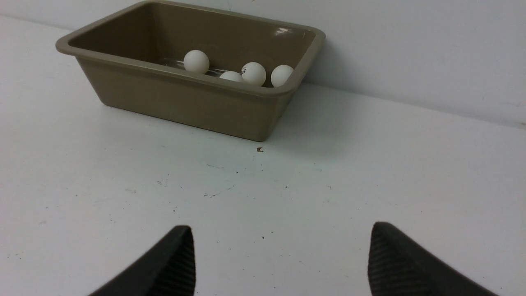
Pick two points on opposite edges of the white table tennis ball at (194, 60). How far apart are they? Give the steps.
Physical size ≈ 3.9 cm
Opposite edges: (184, 58), (209, 64)
Size in pixels = √((209 - 184)² + (64 - 58)²) = 26 px
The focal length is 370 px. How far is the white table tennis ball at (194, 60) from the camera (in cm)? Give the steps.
Distance from the camera = focal length × physical size / size in pixels = 370 × 3.9 / 26 = 55.5 cm
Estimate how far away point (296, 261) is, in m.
0.341
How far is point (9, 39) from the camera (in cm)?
67.1
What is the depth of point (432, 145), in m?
0.503
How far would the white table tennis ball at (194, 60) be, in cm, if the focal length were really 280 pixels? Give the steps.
Distance from the camera = focal length × physical size / size in pixels = 280 × 3.9 / 26 = 42.0 cm
